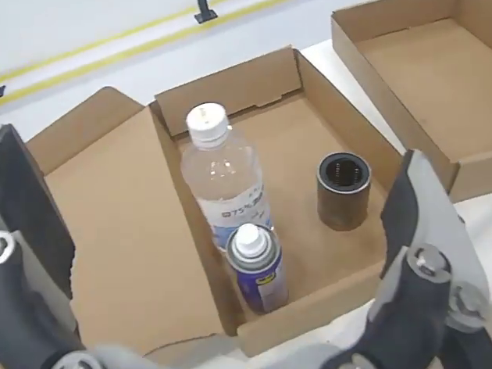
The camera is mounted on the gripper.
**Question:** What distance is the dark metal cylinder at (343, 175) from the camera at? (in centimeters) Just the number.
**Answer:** 37

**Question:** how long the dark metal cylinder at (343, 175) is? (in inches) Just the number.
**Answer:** 3

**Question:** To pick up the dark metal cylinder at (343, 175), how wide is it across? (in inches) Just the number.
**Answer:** 2

